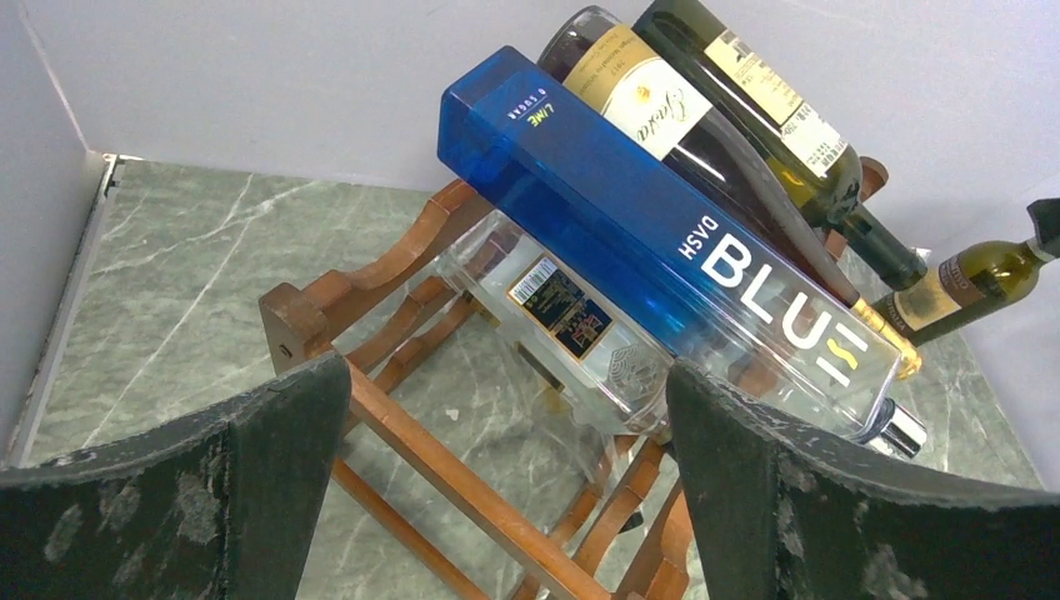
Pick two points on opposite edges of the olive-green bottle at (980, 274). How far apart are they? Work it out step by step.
Real size ≈ 7.3 cm
Opposite edges: (965, 250), (1001, 308)
Size in the image = sqrt((1001 - 965)^2 + (308 - 250)^2) = 68 px
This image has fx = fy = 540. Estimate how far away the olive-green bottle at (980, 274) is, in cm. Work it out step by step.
Depth = focal length * real size / size in the image = 540 * 7.3 / 68 = 58.0 cm
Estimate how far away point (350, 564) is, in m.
0.428
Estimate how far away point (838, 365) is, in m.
0.266
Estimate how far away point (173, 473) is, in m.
0.076
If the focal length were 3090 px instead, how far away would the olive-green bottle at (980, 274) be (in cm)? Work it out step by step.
Depth = focal length * real size / size in the image = 3090 * 7.3 / 68 = 331.7 cm
